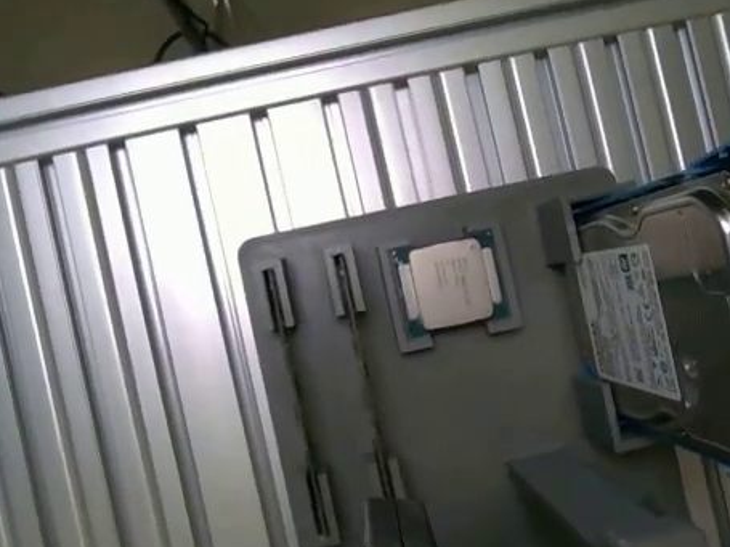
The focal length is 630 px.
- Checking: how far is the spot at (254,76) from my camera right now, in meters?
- It's 0.352 m away.
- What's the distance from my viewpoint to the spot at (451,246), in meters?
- Close to 0.325 m.
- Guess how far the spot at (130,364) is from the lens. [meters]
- Looks like 0.340 m.
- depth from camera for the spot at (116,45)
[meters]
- Looks like 1.237 m.
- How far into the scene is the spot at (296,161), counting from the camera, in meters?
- I'd say 0.347 m.
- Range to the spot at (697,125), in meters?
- Maybe 0.359 m.
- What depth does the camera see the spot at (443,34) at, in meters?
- The spot at (443,34) sits about 0.359 m away.
